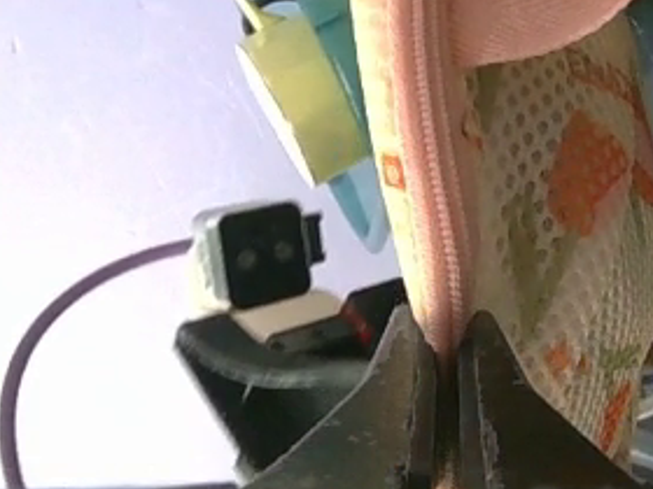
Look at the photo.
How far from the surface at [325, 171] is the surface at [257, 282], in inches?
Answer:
Approx. 3.9 inches
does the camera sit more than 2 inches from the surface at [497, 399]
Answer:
Yes
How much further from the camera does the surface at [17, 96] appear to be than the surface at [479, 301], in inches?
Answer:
Approx. 29.1 inches
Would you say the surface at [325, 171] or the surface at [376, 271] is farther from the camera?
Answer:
The surface at [376, 271]
